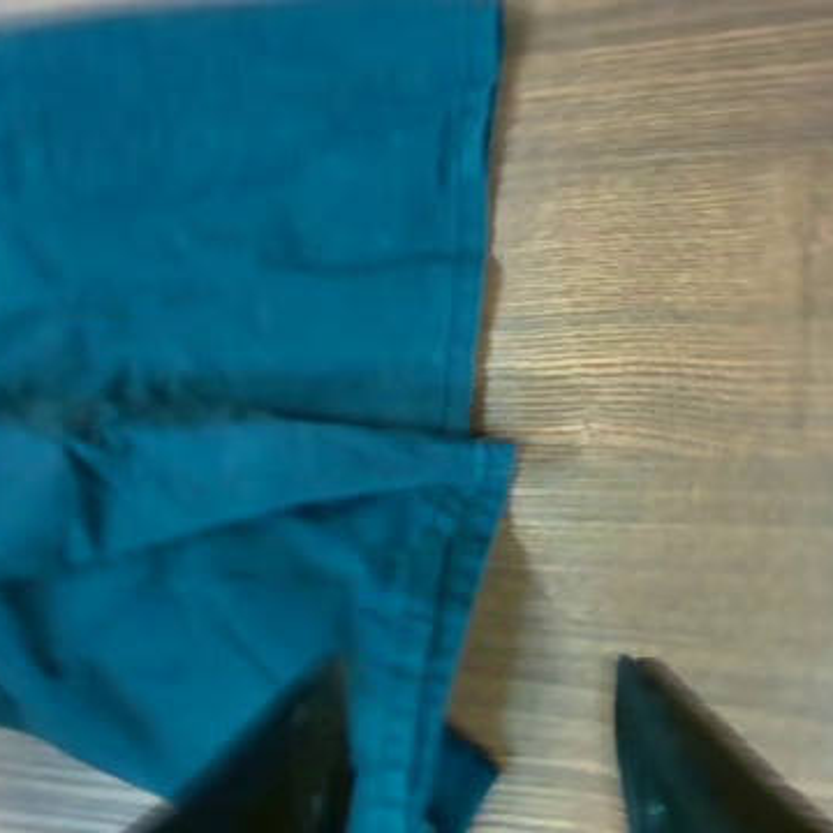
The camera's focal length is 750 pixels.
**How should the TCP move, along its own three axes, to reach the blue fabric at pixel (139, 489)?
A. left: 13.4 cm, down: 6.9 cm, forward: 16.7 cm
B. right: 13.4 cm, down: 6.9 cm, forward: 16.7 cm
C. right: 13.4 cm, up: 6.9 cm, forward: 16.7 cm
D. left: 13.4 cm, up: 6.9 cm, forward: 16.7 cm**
A

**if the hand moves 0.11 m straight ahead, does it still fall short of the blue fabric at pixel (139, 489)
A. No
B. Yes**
B

